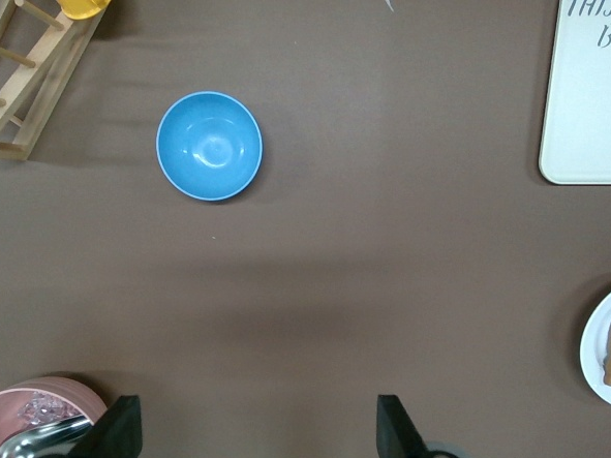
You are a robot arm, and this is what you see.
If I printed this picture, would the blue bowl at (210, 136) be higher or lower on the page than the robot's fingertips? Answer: higher
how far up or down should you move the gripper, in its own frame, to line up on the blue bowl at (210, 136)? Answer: up: 18.4 centimeters
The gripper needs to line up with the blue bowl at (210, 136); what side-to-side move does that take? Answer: left: 9.1 centimeters
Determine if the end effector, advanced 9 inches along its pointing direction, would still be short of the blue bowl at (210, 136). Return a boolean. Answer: true
